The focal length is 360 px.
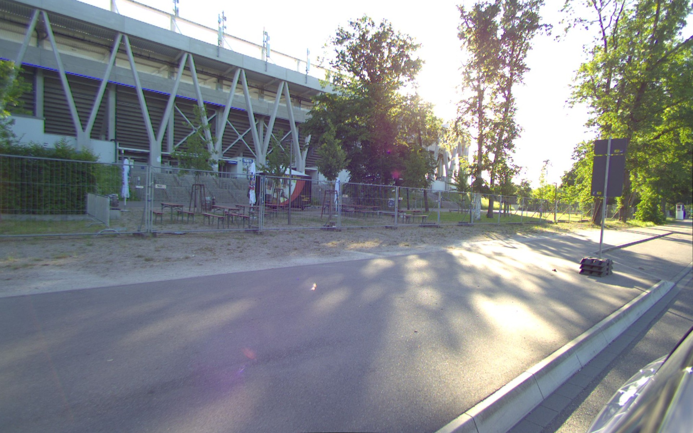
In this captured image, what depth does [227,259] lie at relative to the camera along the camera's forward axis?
7.40m

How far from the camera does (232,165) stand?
58.7 meters

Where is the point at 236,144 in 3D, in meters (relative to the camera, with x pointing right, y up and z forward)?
(-21.59, 13.41, 73.63)

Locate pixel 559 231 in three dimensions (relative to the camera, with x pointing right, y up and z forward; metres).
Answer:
(11.97, -1.02, 19.69)

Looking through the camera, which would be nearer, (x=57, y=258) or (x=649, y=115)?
(x=57, y=258)

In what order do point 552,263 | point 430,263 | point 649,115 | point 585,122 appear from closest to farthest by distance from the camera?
point 430,263
point 552,263
point 649,115
point 585,122

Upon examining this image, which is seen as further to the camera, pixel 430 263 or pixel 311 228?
pixel 311 228

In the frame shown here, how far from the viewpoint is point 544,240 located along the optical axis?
48.2ft

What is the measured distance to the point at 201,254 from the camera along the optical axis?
7.93 meters

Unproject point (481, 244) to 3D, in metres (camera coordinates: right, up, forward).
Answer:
(4.85, -1.07, 12.47)

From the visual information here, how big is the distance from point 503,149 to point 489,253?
25585 mm

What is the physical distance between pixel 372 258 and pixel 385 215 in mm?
18696

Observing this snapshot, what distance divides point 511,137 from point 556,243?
71.2 feet

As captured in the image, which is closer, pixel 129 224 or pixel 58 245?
pixel 58 245

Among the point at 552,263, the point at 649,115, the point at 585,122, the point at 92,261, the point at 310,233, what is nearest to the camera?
the point at 92,261

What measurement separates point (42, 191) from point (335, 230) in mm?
11044

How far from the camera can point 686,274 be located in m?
9.00

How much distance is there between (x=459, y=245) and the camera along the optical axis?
38.3 feet

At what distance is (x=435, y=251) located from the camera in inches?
404

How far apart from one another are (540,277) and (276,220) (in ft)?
44.2

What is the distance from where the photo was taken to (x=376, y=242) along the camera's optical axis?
11552 millimetres

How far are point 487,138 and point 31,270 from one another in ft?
117

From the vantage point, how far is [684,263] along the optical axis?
10872 mm
